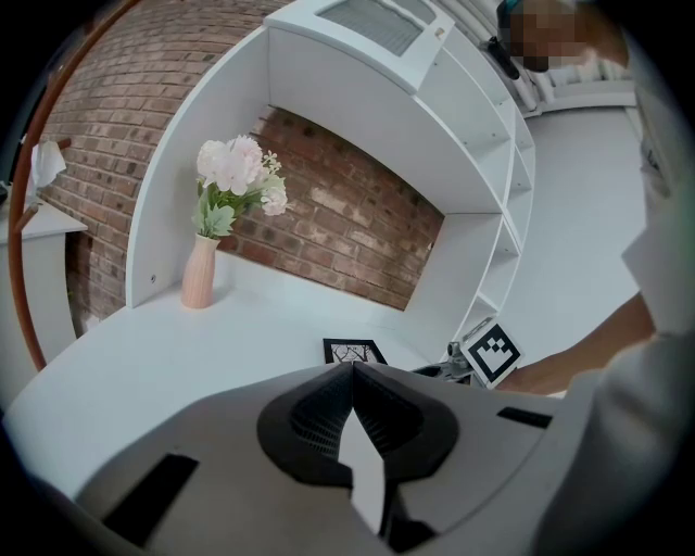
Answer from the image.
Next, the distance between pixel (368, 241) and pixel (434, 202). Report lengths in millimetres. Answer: 280 mm
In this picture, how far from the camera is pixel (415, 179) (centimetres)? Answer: 44.2 cm
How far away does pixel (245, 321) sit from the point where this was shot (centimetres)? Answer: 28.0 cm
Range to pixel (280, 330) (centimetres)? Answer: 30.9 cm
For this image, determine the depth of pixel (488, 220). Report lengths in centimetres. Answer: 39.3 cm
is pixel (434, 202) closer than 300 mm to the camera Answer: no
